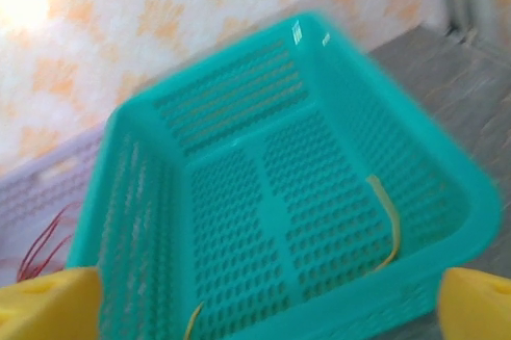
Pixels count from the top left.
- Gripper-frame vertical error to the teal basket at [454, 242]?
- 48 millimetres down.
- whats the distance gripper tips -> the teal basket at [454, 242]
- 117 millimetres.
